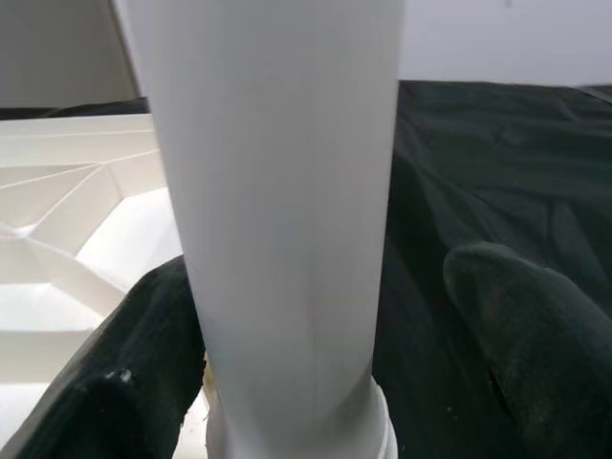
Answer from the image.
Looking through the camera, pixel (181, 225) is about sixty-one millimetres away.
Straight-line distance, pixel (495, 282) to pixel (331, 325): thirty-seven millimetres.
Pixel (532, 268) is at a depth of seventy-eight millimetres.
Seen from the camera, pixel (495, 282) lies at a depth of seventy-eight millimetres.
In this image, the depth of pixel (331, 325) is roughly sixty-four millimetres.
